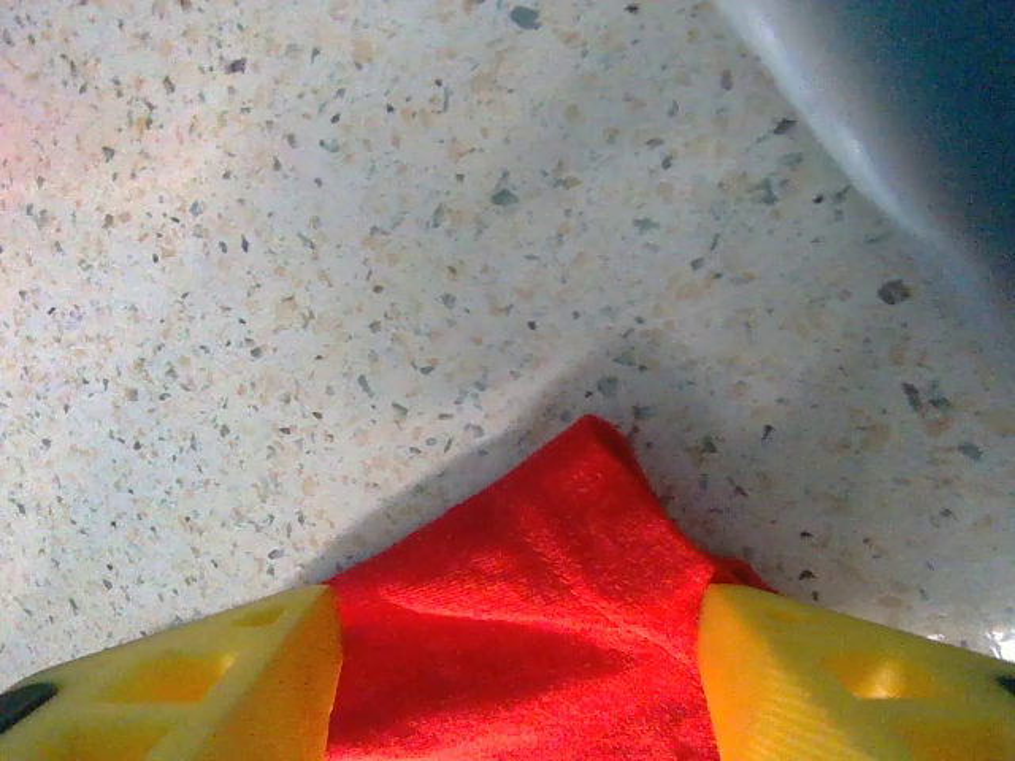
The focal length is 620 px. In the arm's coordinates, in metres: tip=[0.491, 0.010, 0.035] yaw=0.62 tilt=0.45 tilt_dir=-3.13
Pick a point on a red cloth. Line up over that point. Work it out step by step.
Red cloth: at (527, 630)
Going straight down, the gripper lands at: (543, 582)
Error right in the image ≈ -0.004 m
Error up in the image ≈ -0.012 m
Image right, in the arm's axes = (cos(yaw), sin(yaw)) = (cos(0.62), sin(0.62)) = (0.814, 0.581)
Image up, in the arm's axes = (-sin(yaw), cos(yaw)) = (-0.581, 0.814)
Move = error right * image right + error up * image up = -0.004 * (0.814, 0.581) + (-0.012) * (-0.581, 0.814) = (0.004, -0.012) m
Goal = tip + move = (0.491, 0.010) + (0.004, -0.012) = (0.495, -0.002) m
Length of the move = sqrt(0.004^2 + (-0.012)^2) = 0.013 m
Lined up to begin with (within 0.02 m)? 0.013 < 0.02, so yes
